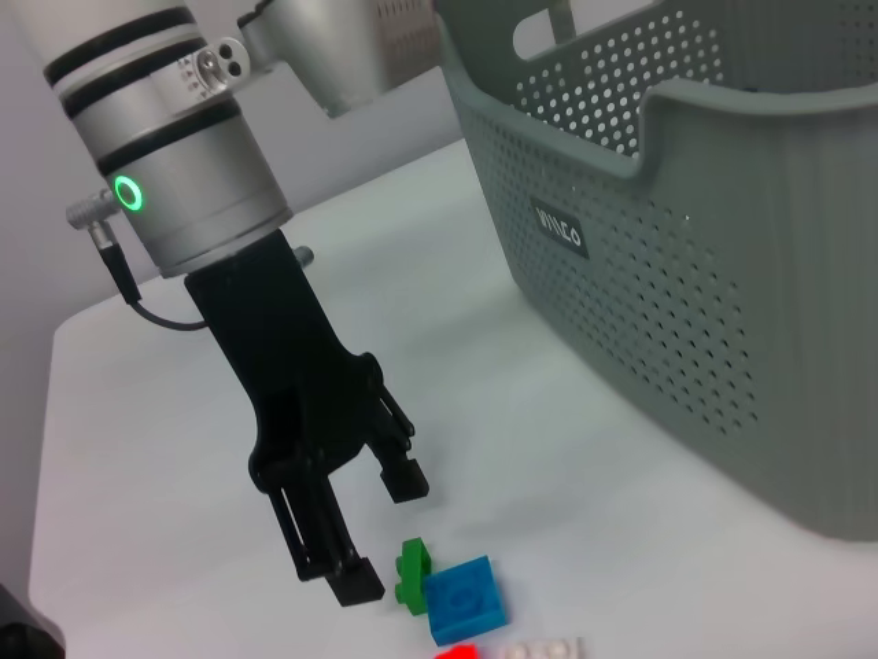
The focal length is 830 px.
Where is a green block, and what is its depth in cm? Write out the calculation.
Location: (410, 574)
Edge pixels: (411, 614), (415, 538)
Size in the image = √((415 − 411)² + (614 − 538)²) = 76 px
Actual size ≈ 3.4 cm
Depth = focal length × actual size / size in the image = 830 × 3.4 / 76 = 37.1 cm
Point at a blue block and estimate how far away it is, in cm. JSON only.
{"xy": [464, 602], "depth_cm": 36.0}
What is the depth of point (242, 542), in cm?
45.5
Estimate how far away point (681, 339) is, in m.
0.343
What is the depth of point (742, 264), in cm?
27.7
